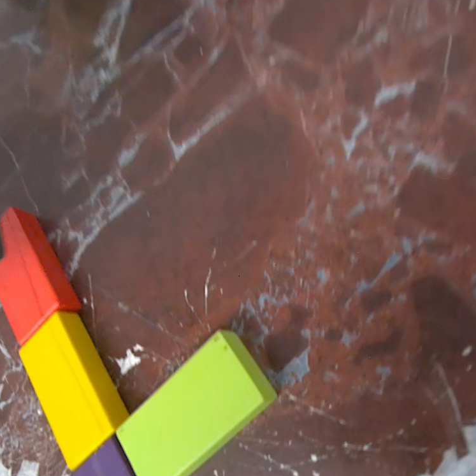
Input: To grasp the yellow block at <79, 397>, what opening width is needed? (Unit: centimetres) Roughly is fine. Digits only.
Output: 3
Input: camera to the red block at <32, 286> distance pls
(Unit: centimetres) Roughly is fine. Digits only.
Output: 20
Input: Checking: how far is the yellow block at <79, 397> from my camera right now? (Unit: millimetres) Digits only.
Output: 184
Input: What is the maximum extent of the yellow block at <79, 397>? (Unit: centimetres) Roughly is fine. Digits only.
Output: 6
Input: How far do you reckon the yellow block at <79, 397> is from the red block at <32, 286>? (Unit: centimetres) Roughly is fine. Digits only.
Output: 6
